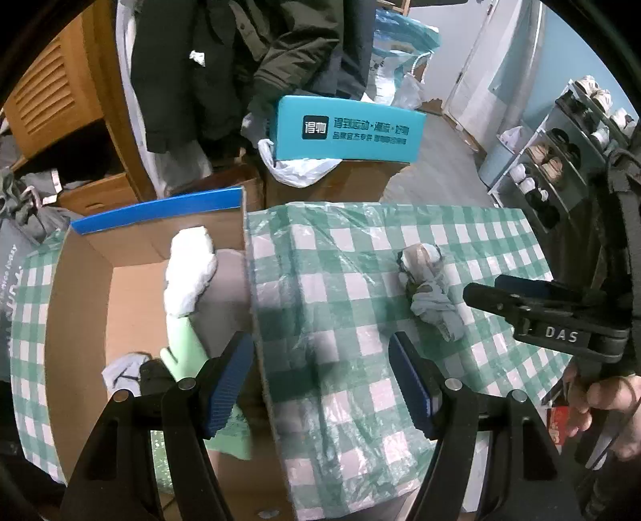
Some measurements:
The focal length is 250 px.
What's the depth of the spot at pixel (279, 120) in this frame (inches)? About 15.6 in
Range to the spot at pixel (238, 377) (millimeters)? About 90 mm
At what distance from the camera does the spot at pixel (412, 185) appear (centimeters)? About 98.2 cm
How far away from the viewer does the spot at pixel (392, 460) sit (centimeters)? About 20.9 cm
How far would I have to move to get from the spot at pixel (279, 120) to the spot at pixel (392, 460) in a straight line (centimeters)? About 55.4 cm
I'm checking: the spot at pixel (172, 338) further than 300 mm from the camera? Nope
